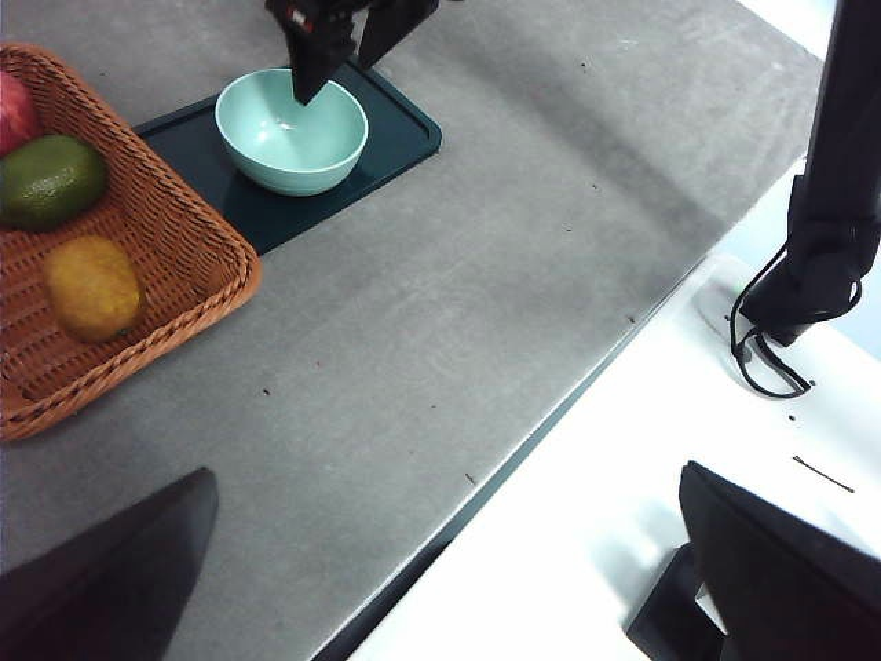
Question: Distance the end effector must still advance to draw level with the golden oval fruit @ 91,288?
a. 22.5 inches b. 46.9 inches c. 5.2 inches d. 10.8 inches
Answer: d

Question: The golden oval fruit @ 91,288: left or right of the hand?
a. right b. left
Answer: b

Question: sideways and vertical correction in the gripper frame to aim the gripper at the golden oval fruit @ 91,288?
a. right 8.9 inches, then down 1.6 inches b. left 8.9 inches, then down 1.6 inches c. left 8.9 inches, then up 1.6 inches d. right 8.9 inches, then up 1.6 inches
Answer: b

